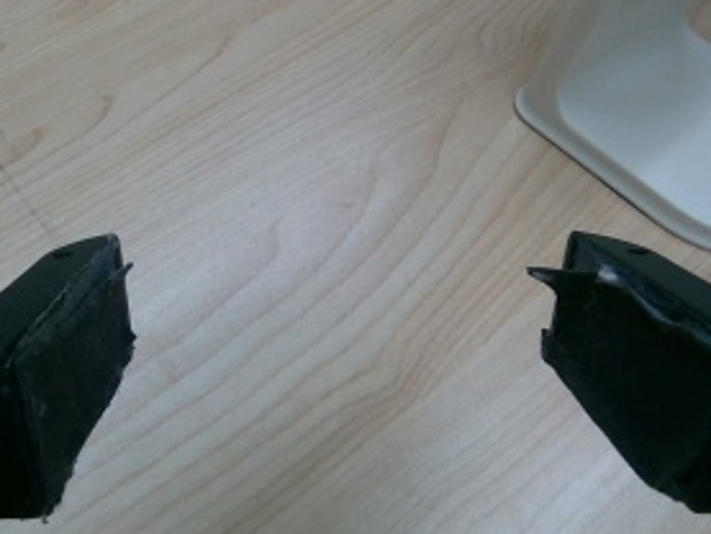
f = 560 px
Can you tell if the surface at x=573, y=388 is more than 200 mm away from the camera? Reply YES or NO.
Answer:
NO.
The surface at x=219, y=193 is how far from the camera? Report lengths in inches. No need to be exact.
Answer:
About 9 in.
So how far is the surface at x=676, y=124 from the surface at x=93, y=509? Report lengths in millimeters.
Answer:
~274 mm
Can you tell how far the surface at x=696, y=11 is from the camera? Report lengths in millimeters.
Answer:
Close to 322 mm.
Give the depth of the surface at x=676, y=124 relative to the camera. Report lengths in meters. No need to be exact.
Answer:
The depth is 0.26 m.
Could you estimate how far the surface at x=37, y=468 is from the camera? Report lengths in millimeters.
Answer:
It's about 70 mm away.
